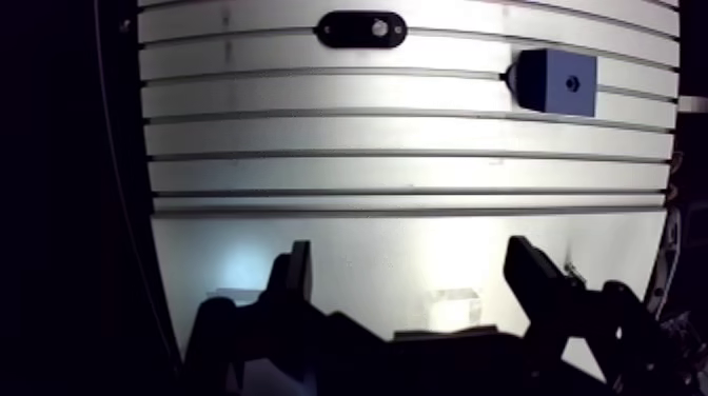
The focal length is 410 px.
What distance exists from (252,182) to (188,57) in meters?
0.181

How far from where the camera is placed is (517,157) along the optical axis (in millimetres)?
496

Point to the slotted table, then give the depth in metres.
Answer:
(401, 169), 0.499 metres

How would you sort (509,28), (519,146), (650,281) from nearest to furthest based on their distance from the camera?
(509,28) < (519,146) < (650,281)

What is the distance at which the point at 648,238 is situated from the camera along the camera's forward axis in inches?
20.47

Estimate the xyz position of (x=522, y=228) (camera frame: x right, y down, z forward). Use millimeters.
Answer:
(250, 35, 511)

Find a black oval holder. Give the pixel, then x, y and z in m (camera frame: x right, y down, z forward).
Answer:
(360, 28), at (0.026, -0.200, 0.437)

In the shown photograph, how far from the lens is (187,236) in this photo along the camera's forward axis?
0.513 m

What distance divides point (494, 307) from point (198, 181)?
0.450 metres

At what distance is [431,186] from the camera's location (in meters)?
0.508

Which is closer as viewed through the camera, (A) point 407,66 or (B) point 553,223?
(A) point 407,66

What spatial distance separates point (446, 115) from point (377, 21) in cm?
14.3

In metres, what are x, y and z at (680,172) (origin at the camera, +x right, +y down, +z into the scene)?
(0.570, -0.050, 0.496)

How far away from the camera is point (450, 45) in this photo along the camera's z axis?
1.483 ft

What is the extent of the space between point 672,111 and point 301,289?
658mm

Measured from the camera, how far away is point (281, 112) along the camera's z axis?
1.582 ft

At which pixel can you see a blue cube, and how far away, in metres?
(555, 82), 0.395 metres

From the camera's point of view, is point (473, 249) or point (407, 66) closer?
point (407, 66)

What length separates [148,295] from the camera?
21.36 inches

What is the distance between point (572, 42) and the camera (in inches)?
17.46
